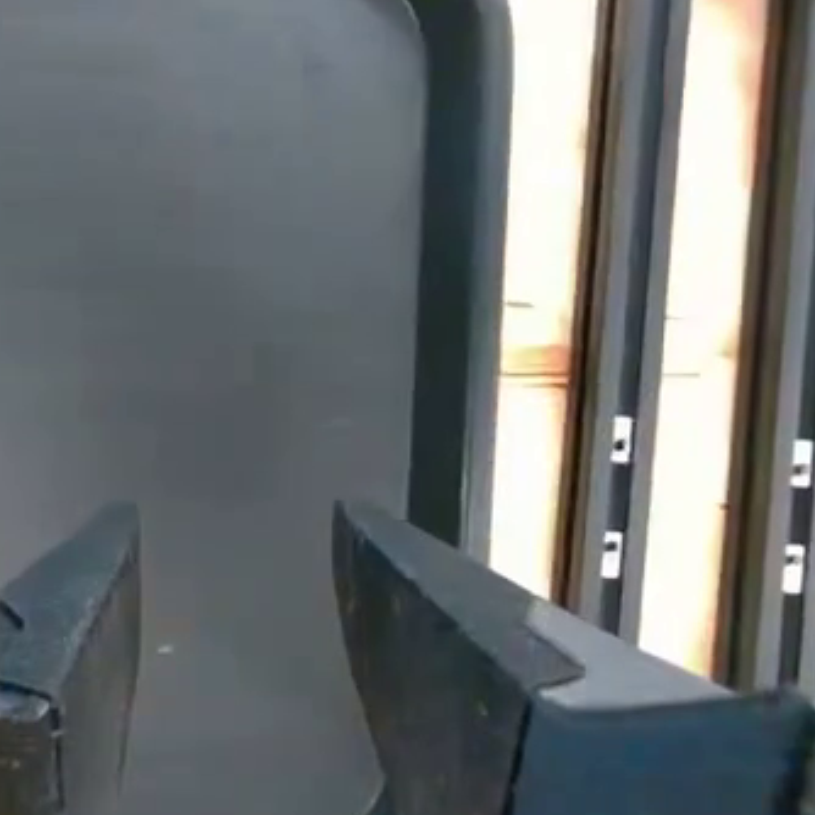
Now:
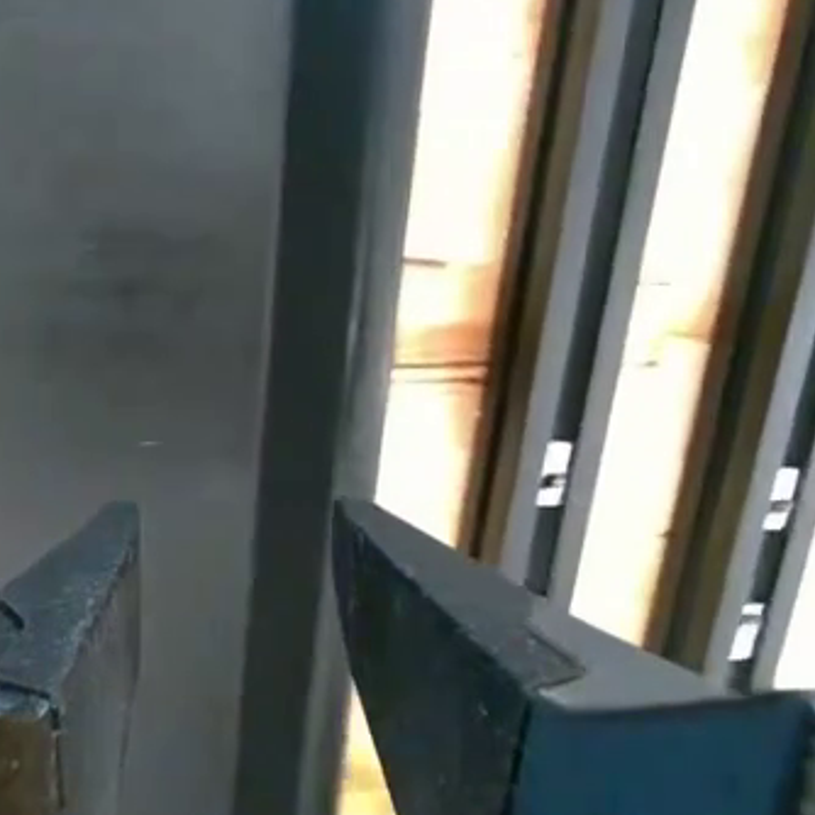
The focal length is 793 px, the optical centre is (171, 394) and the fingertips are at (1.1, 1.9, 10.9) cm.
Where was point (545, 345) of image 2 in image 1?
[604, 362]
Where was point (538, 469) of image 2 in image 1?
[608, 442]
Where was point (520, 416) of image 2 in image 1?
[593, 411]
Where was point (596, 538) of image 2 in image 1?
[663, 504]
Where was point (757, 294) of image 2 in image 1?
[762, 325]
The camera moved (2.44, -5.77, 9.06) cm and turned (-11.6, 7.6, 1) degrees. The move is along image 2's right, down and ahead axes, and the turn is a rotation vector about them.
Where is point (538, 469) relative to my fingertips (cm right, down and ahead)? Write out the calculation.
Same point in image 1: (608, 442)
Lens distortion: small
Corrected for the turn = (608, 442) rotated by (11.6, -7.6, -1) degrees = (482, 276)
Disparity in y = 276 - 469 = -193 px
Pixels from centre = 276 - 394 = -118 px
Depth = (focal length * move down - pixels from centre * move ahead) / disparity = (793 * (-5.77) - (-118) * 9.06) / (-193) = (-4575.61 - (-1069.08)) / (-193) = -3506.53 / (-193) = 18.2 cm
Right of the camera = (x - centre x) * depth / focal length = (538 - 171) * 18.2 / 793 = 8.4 cm
Down from the camera = (y - centre y) * depth / focal length = (469 - 394) * 18.2 / 793 = 1.7 cm
From the fingertips = (right, down, depth) - fingertips = (8.4, 1.7, 18.2) - (1.1, 1.9, 10.9) = (7.3, -0.2, 7.3) cm
Between the fingers? no
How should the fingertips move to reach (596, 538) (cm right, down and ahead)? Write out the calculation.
Same point in image 1: (663, 504)
Lens distortion: small
Corrected for the turn = (663, 504) rotated by (11.6, -7.6, -1) degrees = (525, 333)
Disparity in y = 333 - 538 = -205 px
Pixels from centre = 333 - 394 = -61 px
Depth = (focal length * move down - pixels from centre * move ahead) / disparity = (793 * (-5.77) - (-61) * 9.06) / (-205) = (-4575.61 - (-552.66)) / (-205) = -4022.95 / (-205) = 19.6 cm
Right of the camera = (x - centre x) * depth / focal length = (596 - 171) * 19.6 / 793 = 10.5 cm
Down from the camera = (y - centre y) * depth / focal length = (538 - 394) * 19.6 / 793 = 3.6 cm
From the fingertips = (right, down, depth) - fingertips = (10.5, 3.6, 19.6) - (1.1, 1.9, 10.9) = (9.4, 1.7, 8.7) cm
Between the fingers? no
